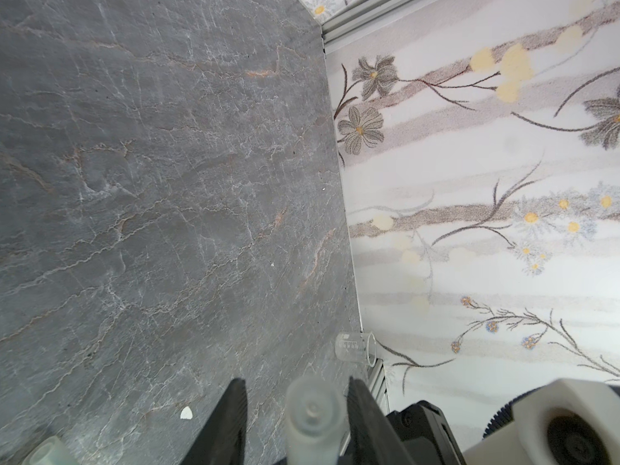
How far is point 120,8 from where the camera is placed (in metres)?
0.200

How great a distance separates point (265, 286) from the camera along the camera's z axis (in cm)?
31.9

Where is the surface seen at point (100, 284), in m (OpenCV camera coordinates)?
(-0.134, 0.031, 0.172)

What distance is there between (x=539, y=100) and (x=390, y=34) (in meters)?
0.299

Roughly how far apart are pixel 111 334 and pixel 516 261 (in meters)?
0.636

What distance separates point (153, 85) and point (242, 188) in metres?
0.119

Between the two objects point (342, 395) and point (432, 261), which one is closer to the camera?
point (342, 395)

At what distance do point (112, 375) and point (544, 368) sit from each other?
2.299 feet

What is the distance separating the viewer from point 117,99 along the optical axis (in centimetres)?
19.2

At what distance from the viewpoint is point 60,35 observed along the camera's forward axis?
16.5 cm

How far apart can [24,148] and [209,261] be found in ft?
0.462

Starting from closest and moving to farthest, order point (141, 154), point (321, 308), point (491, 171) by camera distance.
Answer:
1. point (141, 154)
2. point (321, 308)
3. point (491, 171)

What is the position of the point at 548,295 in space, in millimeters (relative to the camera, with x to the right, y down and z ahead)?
(437, 109, 529)

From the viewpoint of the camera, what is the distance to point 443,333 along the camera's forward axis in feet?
2.032

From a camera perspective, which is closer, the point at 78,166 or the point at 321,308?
the point at 78,166

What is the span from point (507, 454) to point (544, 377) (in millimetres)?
584

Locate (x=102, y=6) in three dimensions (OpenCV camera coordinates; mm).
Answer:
(-146, -148, 189)

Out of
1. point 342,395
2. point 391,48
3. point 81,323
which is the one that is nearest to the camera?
point 81,323

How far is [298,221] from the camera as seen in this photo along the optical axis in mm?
403

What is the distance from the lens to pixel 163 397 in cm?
19.9

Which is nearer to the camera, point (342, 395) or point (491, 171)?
point (342, 395)

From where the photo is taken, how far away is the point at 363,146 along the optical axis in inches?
25.14

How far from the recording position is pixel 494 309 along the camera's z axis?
569 millimetres
